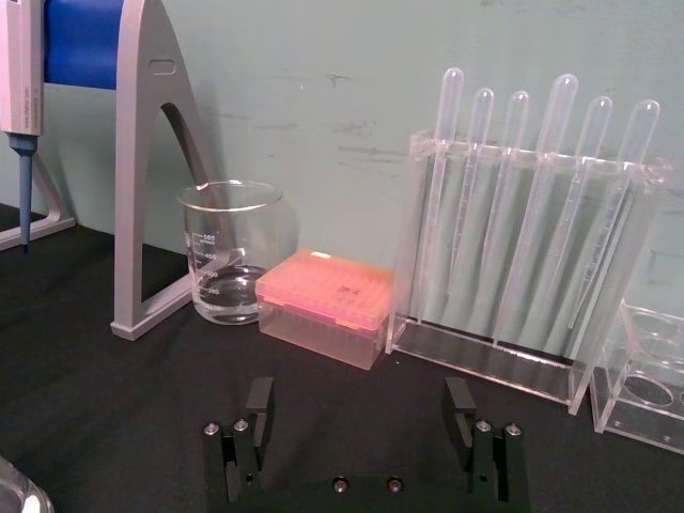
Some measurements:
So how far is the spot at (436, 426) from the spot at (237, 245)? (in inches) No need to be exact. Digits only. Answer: 8
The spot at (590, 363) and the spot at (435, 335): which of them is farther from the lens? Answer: spot at (435, 335)
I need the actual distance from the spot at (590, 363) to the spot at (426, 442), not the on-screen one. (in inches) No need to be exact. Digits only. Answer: 5
